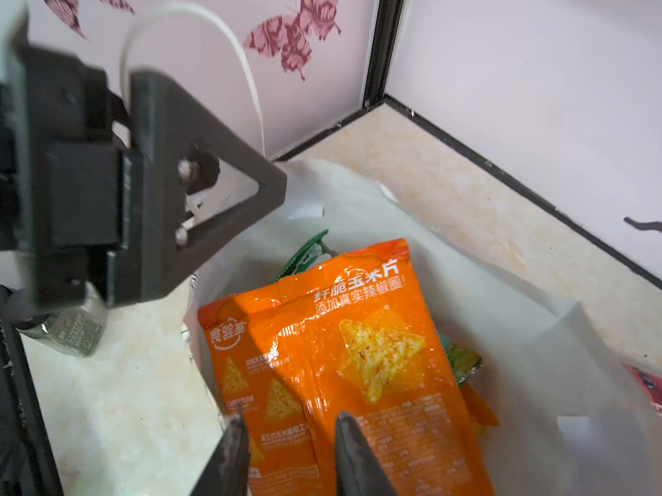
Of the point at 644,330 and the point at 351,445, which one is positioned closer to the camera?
the point at 351,445

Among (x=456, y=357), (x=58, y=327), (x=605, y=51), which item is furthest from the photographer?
(x=605, y=51)

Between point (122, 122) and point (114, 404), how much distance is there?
0.38 metres

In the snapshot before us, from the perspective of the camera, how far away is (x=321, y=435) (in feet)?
0.55

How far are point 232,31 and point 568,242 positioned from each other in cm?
55.3

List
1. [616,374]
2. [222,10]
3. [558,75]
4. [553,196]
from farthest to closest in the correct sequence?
[553,196], [558,75], [222,10], [616,374]

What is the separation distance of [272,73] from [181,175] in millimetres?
482

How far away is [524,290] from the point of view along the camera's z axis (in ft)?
0.59

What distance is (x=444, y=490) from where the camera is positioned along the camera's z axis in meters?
0.16

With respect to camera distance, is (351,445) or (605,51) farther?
(605,51)

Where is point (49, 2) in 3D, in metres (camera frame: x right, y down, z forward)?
(-0.275, -0.225, 0.279)

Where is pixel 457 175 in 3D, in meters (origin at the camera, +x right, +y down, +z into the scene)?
(0.207, -0.115, 0.575)

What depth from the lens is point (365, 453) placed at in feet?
0.25

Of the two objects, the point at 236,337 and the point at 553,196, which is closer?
the point at 236,337

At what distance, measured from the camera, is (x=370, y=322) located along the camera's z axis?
0.18 meters

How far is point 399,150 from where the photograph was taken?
59.8cm

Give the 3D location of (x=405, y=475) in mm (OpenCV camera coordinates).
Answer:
(35, 104, 163)

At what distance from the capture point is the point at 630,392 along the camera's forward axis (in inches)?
5.82

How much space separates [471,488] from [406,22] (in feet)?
2.14

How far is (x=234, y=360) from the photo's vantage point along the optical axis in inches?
6.91

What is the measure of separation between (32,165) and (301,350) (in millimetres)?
140

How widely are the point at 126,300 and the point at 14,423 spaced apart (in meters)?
0.41

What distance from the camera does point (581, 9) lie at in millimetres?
440
